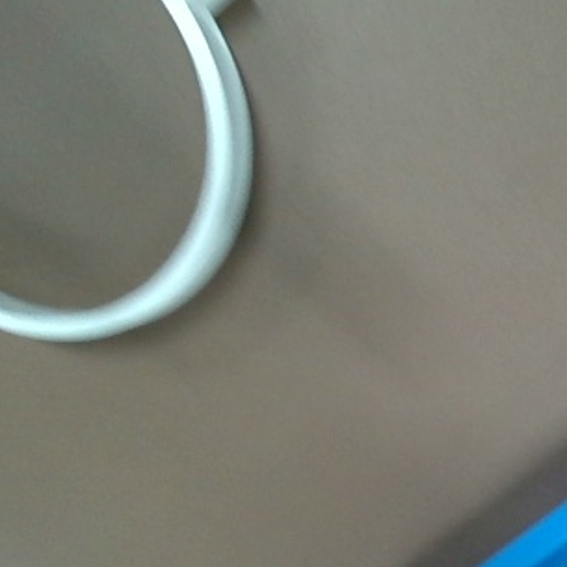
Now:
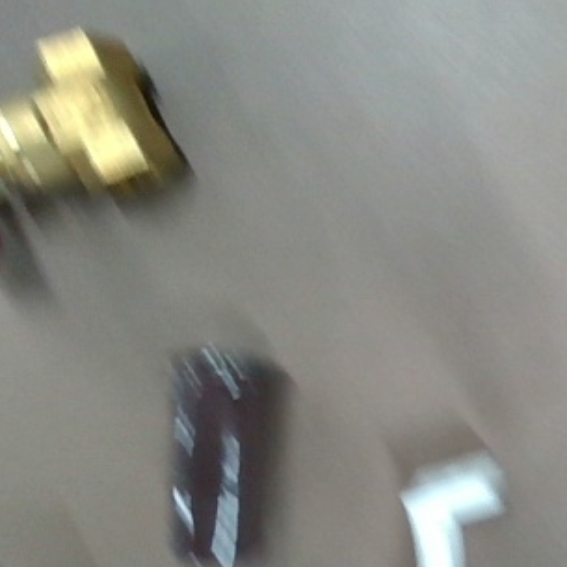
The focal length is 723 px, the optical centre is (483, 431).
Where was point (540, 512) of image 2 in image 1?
[287, 9]
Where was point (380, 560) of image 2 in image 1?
[181, 99]
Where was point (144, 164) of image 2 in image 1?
out of view
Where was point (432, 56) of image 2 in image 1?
out of view
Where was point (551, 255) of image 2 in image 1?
out of view
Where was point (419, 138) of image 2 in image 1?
out of view
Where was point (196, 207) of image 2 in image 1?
out of view
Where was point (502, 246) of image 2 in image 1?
out of view
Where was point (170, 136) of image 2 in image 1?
out of view
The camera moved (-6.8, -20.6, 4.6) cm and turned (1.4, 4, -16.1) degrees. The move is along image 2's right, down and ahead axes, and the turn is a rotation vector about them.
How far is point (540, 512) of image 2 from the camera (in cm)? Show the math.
In image 1: (287, 9)
Lens distortion: small
Without the rotation = (287, 9) rotated by (-1.4, -4, 16.1) degrees = (359, -19)
Disparity in y = -19 - 512 = -531 px
Pixels from centre = -19 - 431 = -450 px
Depth = (focal length * move down - pixels from centre * move ahead) / disparity = (723 * (-20.6) - (-450) * 4.6) / (-531) = (-14893.8 - (-2070)) / (-531) = -12823.8 / (-531) = 24.2 cm
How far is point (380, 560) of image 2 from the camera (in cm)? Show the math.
In image 1: (181, 99)
Lens distortion: small
Without the rotation = (181, 99) rotated by (-1.4, -4, 16.1) degrees = (229, 33)
Disparity in y = 33 - 560 = -527 px
Pixels from centre = 33 - 431 = -398 px
Depth = (focal length * move down - pixels from centre * move ahead) / disparity = (723 * (-20.6) - (-398) * 4.6) / (-527) = (-14893.8 - (-1830.8)) / (-527) = -13063 / (-527) = 24.8 cm
